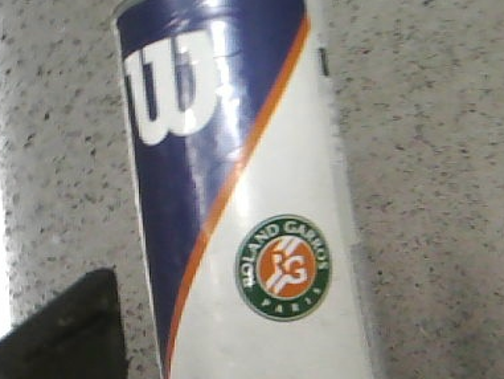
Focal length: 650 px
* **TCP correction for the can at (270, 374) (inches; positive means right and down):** -1, 2
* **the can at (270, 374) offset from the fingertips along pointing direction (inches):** 2
